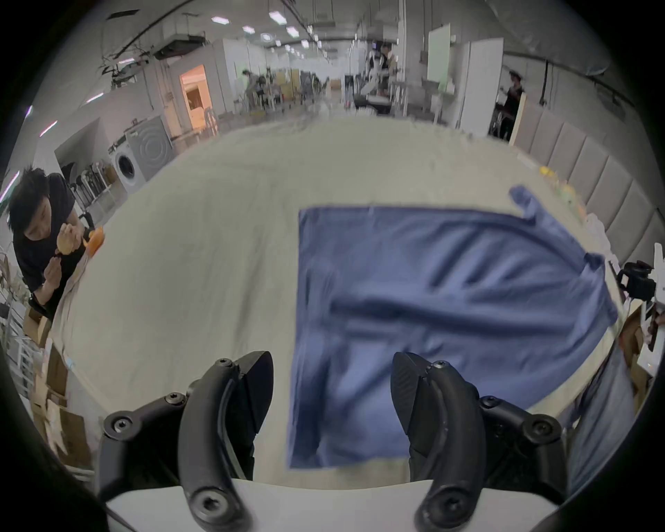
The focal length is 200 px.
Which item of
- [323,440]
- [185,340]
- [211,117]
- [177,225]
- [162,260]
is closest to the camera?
[323,440]

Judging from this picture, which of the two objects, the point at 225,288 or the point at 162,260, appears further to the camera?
the point at 162,260

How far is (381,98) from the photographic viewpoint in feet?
9.032

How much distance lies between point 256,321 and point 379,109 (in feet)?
13.518

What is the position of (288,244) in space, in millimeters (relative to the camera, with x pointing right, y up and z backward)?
(-56, 28, -244)

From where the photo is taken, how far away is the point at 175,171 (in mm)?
516

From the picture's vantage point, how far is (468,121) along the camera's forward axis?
206.7 centimetres

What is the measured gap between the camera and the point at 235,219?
28.2 cm

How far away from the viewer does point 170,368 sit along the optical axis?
14.6 centimetres

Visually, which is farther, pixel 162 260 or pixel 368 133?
pixel 368 133

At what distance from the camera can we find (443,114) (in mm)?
2783

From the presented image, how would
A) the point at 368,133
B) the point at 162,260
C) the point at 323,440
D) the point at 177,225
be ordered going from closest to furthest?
1. the point at 323,440
2. the point at 162,260
3. the point at 177,225
4. the point at 368,133

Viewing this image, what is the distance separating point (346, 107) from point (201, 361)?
16.530 feet

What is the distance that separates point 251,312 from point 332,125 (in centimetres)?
72.9

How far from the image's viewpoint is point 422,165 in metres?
0.391

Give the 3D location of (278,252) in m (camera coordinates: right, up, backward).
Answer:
(-0.067, 0.018, -0.236)

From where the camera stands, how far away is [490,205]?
11.87 inches

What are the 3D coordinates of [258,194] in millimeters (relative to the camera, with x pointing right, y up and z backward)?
(-132, 130, -323)

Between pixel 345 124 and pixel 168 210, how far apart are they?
662 millimetres

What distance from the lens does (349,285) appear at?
0.200 m

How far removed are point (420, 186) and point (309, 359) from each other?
0.340 metres

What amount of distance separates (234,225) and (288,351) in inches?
8.12

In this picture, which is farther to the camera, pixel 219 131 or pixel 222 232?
pixel 219 131
